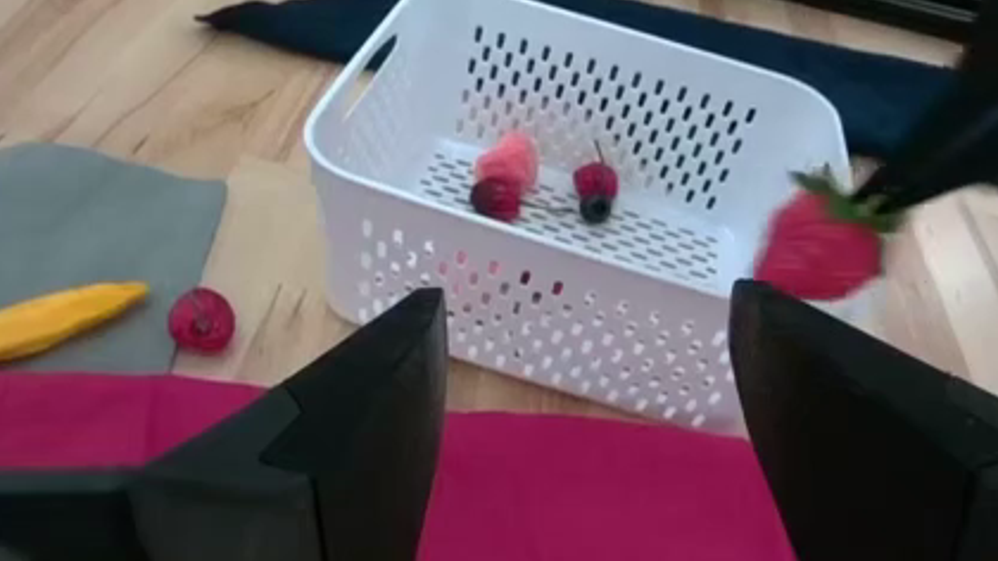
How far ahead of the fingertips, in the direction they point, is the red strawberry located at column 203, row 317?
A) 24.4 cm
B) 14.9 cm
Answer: B
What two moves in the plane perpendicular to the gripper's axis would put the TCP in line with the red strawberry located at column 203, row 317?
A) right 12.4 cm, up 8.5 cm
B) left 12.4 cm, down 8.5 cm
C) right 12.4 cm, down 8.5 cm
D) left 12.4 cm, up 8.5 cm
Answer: B
